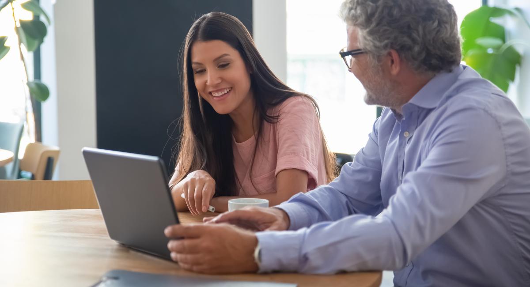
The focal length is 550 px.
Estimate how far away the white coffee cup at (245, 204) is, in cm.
143.9
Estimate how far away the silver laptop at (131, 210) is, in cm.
114.8
